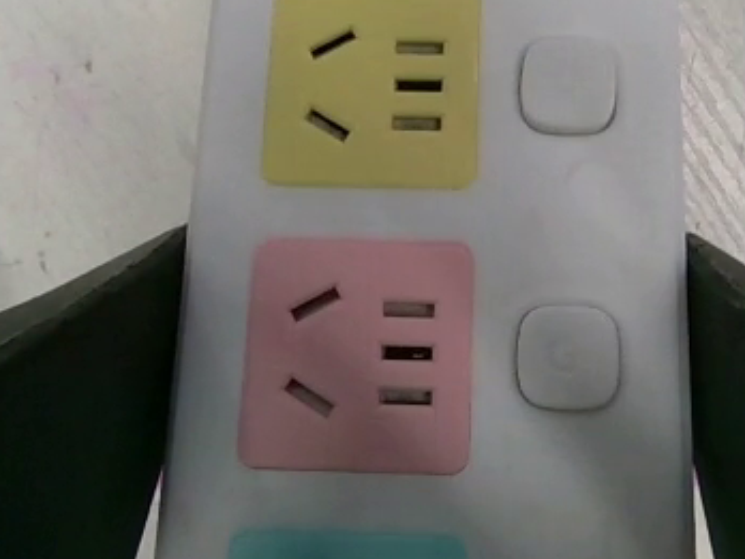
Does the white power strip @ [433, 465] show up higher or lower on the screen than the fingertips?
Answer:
lower
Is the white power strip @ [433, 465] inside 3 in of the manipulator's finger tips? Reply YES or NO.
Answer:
YES
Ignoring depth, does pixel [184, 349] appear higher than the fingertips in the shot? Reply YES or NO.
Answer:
NO
